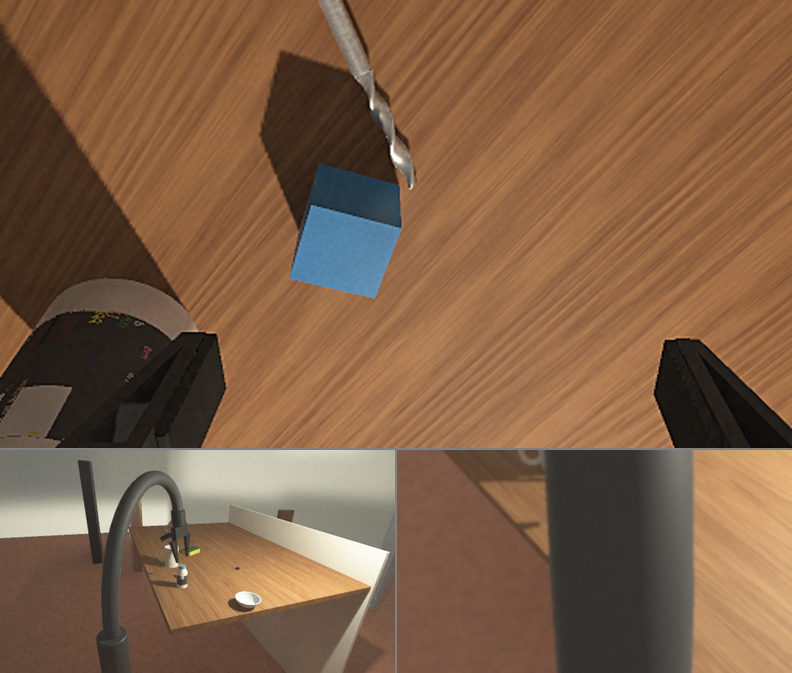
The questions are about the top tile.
Q1. how much further is pixel (607, 224) than the bottle at pixel (43, 400) from the cam
In centimetres, please. No need to be exact.
A1. 4 cm.

Q2. What is the distance between the camera and the block at pixel (347, 232), in centimetres? No need to be exact.
A2. 18 cm.

Q3. What's the range from the camera to pixel (558, 271), in centimetres? No need to be exact.
A3. 21 cm.

Q4. Depth to pixel (568, 180), please. In centimetres, please. No need to be exact.
A4. 20 cm.

Q5. What depth does the camera see pixel (235, 104) at, in centimetres? No need to be exact.
A5. 18 cm.

Q6. Work out how far pixel (361, 434) is from the camera's viewpoint. In centimetres, please. No need to be exact.
A6. 25 cm.

Q7. From the camera, how far is pixel (446, 437), in centimetres? No need to be exact.
A7. 25 cm.

